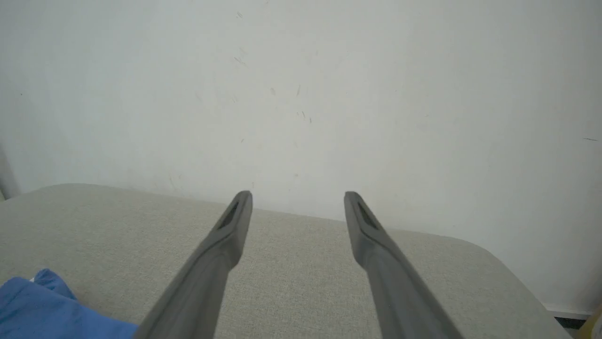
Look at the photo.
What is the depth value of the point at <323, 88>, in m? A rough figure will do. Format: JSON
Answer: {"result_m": 0.53}
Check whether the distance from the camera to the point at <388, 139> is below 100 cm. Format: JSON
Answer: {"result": true}
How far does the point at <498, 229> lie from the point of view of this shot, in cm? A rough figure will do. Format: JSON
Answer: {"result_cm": 57}
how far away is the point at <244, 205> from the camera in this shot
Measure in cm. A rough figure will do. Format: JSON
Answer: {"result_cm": 9}
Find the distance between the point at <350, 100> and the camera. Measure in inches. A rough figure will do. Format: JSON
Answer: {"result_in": 21}
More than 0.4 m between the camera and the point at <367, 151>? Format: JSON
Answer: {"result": true}
